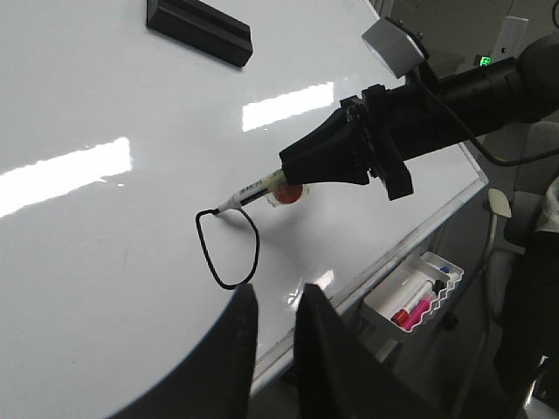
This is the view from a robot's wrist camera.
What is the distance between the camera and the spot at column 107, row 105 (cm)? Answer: 38.5cm
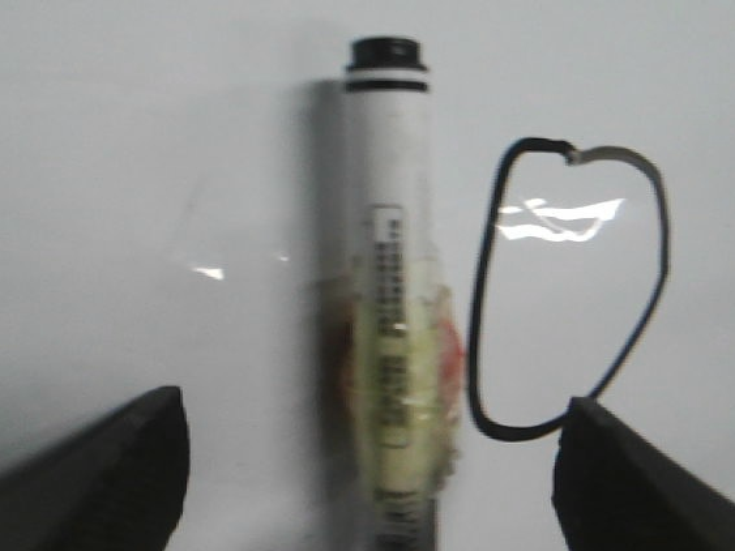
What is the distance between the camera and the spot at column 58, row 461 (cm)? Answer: 8.7cm
